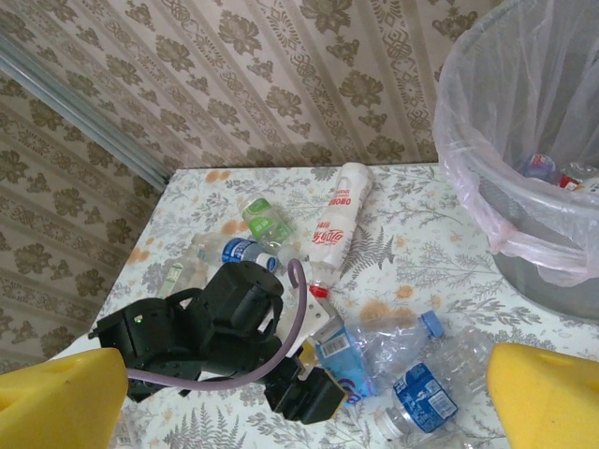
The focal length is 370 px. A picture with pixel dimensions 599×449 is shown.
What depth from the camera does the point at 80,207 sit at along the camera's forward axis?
33.11 inches

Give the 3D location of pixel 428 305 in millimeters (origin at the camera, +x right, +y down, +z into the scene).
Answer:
(174, 113, 505)

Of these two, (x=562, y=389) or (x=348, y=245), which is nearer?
(x=562, y=389)

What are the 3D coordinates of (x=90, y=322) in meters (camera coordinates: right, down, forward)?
(-0.509, 0.235, 0.869)

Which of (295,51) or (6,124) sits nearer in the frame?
(295,51)

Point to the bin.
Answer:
(547, 281)

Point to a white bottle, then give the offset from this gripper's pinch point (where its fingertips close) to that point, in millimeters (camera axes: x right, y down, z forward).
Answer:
(337, 215), offset (55, -49, 495)

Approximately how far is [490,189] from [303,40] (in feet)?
1.135

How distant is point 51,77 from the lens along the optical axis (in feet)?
2.447

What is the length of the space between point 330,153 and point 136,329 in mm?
492

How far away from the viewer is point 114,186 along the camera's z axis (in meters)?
0.908

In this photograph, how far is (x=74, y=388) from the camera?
7.4 centimetres

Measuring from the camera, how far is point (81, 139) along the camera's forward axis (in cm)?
83.5

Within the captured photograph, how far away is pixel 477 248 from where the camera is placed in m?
0.512

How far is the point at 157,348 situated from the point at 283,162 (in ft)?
1.765

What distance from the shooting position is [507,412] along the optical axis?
0.086 metres

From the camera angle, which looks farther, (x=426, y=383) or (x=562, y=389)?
(x=426, y=383)

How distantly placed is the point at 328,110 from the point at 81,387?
1.918 ft

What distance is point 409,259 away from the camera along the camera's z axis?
55.0 cm
